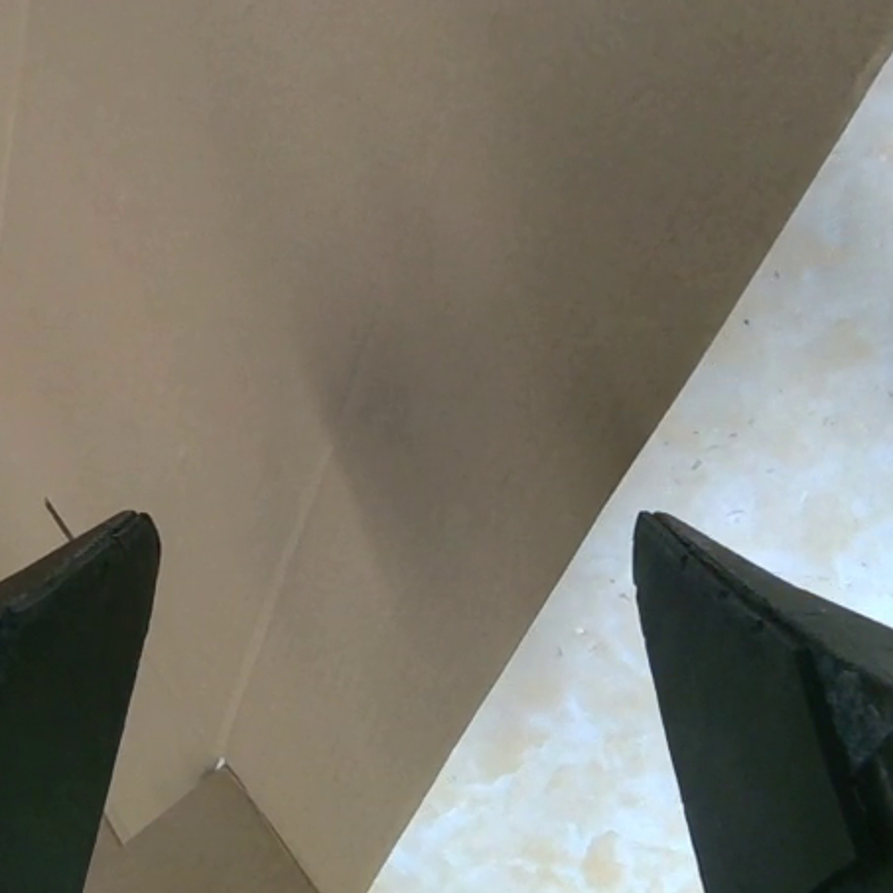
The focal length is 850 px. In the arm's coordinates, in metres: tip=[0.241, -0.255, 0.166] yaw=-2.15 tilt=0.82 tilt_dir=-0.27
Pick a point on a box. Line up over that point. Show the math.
Box: at (312, 223)
Spot straight below the gripper: (434, 507)
Error right in the image ~ -0.031 m
Error up in the image ~ 0.060 m
Image right, in the arm's axes = (cos(yaw), sin(yaw)) = (cos(-2.15), sin(-2.15)) = (-0.547, -0.837)
Image up, in the arm's axes = (-sin(yaw), cos(yaw)) = (0.837, -0.547)
Move = error right * image right + error up * image up = -0.031 * (-0.547, -0.837) + 0.060 * (0.837, -0.547) = (0.067, -0.007) m
New position = tip + move = (0.241, -0.255) + (0.067, -0.007) = (0.308, -0.262) m
Distance to move = sqrt(0.067**2 + (-0.007)**2) = 0.067 m
Lined up before the move (within 0.02 m)? 0.067 >= 0.02, so no
